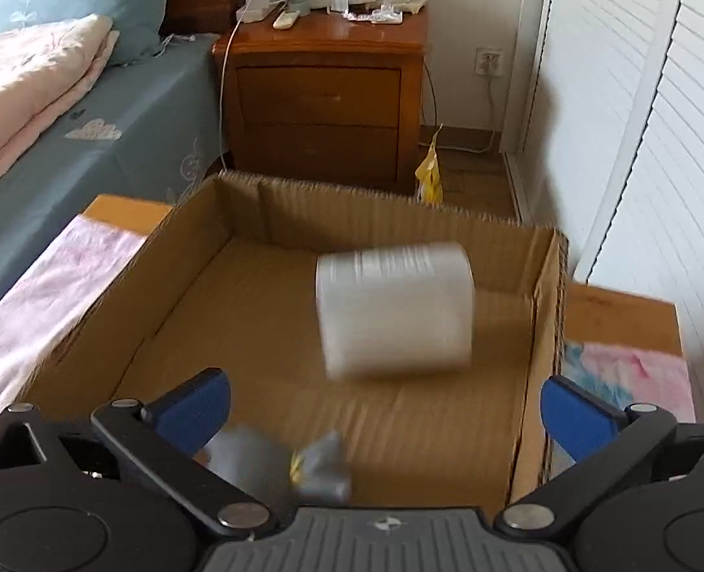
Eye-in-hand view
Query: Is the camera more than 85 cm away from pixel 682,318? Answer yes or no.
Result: no
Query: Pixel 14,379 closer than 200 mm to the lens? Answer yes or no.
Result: no
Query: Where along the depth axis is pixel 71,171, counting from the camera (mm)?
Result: 666 mm
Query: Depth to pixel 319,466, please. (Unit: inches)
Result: 7.9 in
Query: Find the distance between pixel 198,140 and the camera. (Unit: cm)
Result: 100.0 cm
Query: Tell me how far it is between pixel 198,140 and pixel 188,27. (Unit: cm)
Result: 35.5 cm
